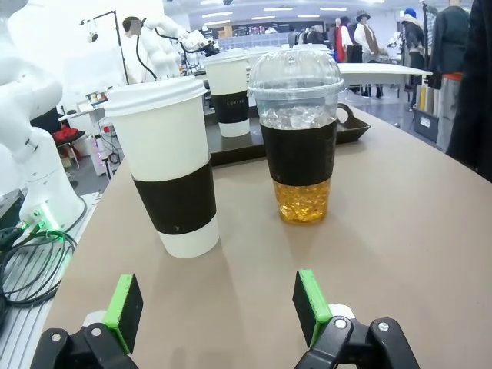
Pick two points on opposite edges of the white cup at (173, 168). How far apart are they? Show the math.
Actual span ≈ 7.1 cm
Endpoints: (130, 174), (210, 164)
Apparent span = √((210 - 130)² + (174 - 164)²) = 81 px
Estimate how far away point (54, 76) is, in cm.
54.8
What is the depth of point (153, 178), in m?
0.220
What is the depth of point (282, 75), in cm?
21.5
